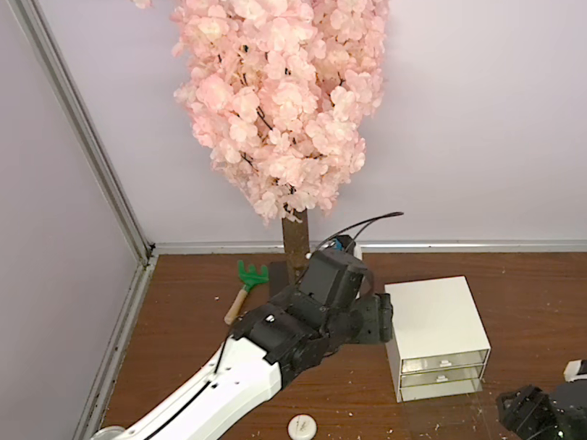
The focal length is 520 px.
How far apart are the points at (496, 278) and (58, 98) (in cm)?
94.9
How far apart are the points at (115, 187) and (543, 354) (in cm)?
95.4
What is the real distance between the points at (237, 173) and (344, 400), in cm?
45.3
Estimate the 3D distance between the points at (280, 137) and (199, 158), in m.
0.163
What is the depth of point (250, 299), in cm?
114.9
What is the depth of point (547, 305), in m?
1.125
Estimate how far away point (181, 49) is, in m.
0.727
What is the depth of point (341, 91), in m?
0.673
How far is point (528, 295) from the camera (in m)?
1.152
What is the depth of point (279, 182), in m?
0.745
